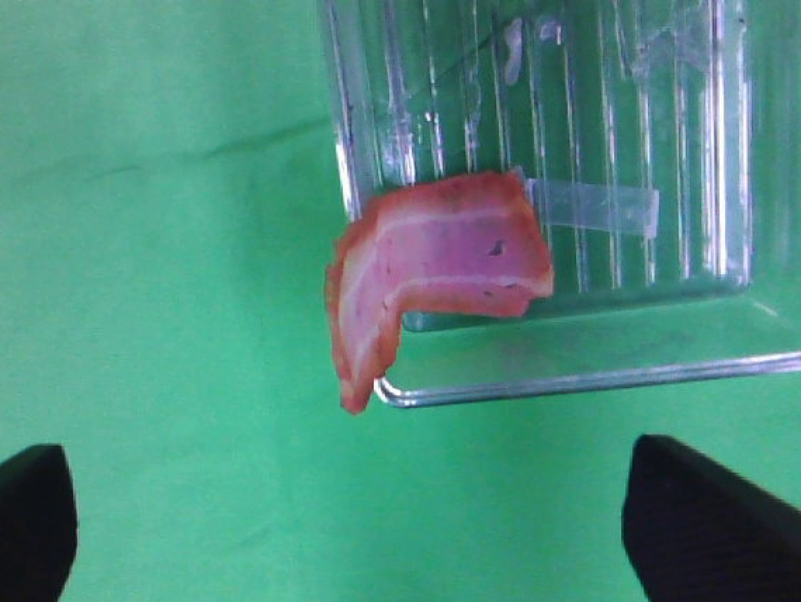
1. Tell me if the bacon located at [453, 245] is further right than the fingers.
Yep.
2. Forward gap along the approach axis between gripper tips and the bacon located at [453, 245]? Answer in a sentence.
The along-axis distance from the fingertips to the bacon located at [453, 245] works out to 4.9 in.
